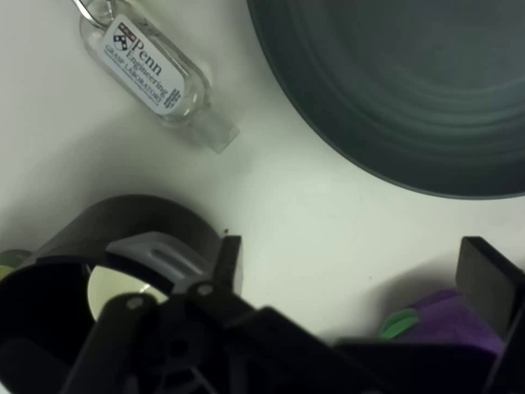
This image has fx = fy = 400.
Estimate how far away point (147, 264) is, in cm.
17.0
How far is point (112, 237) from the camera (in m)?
0.183
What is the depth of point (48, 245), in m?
0.187
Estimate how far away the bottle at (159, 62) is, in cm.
21.2
